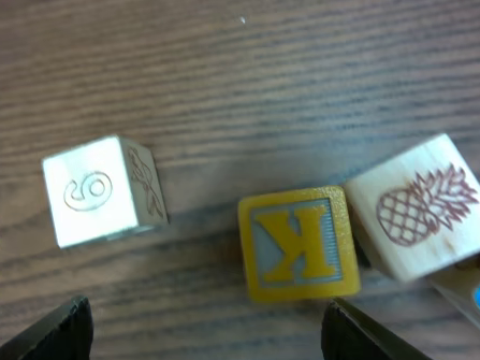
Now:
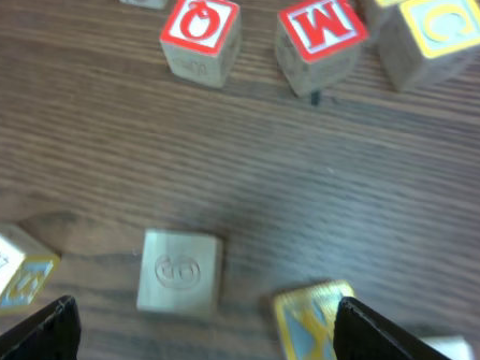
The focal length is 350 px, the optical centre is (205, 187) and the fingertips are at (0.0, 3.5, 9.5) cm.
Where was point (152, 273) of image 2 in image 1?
[61, 203]
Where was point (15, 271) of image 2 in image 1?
out of view
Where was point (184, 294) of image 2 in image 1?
[101, 212]
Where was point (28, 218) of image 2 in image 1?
out of view
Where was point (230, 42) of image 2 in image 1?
out of view
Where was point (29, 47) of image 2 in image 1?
out of view
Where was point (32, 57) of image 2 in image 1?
out of view
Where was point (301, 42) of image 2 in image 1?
out of view
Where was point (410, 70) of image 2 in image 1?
out of view
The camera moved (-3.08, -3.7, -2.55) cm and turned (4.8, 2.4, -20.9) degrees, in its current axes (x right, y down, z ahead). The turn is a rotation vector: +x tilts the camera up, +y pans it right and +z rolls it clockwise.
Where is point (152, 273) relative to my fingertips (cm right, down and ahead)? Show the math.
In image 1: (61, 203)
Lens distortion: small
Without the rotation = (61, 203) rotated by (-4.8, -2.4, 20.9) degrees = (42, 176)
Parallax in x = 42 − 152 = -110 px
Pixels from centre = 42 − 205 = -163 px
Depth = (focal length × move right − pixels from centre × move ahead) / parallax = (350 × (-3.08) − (-163) × (-2.55)) / (-110) = (-1078 − 415.65) / (-110) = -1493.65 / (-110) = 13.6 cm
Right of the camera = (x − centre x) × depth / focal length = (152 − 205) × 13.6 / 350 = -2.1 cm
Down from the camera = (y − centre y) × depth / focal length = (273 − 187) × 13.6 / 350 = 3.3 cm
Offset = (right, down, depth) − fingertips = (-2.1, 3.3, 13.6) − (0.0, 3.5, 9.5) = (-2.1, -0.2, 4.1) cm
Between the fingers? no
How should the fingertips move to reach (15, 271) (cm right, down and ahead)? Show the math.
In image 1: out of view, so can't triangulate
Estimated depth ≈ 14.4 cm
Right of the camera = (x − centre x) × depth / focal length = (15 − 205) × 14.4 / 350 = -7.8 cm
Down from the camera = (y − centre y) × depth / focal length = (271 − 187) × 14.4 / 350 = 3.5 cm
Offset = (right, down, depth) − fingertips = (-7.8, 3.5, 14.4) − (0.0, 3.5, 9.5) = (-7.8, 0.0, 4.9) cm
Between the fingers? no
